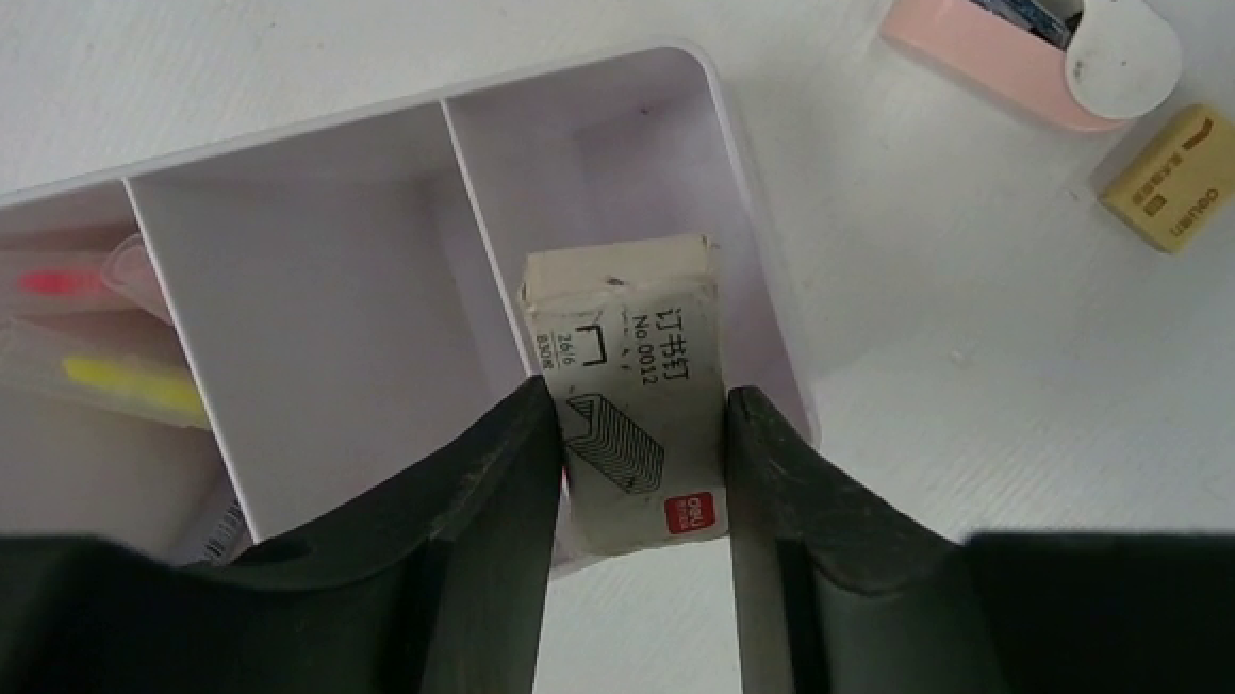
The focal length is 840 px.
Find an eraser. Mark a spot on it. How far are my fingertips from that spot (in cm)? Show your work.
Where the fingertips would meet: pixel (641, 399), depth ≈ 14.9 cm
Eraser: pixel (1199, 162), depth ≈ 20.5 cm
Forward = object depth - fingertip depth = 20.5 - 14.9 = 5.6 cm
Right of the fingertips ≈ 13.7 cm
Down from the fingertips ≈ -5.2 cm
Distance = √(forward² + right² + down²) = √(5.6² + 13.7² + (-5.2)²) = 15.7 cm
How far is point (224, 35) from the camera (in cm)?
25.0
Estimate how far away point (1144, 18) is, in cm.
19.0
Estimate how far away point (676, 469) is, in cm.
13.8
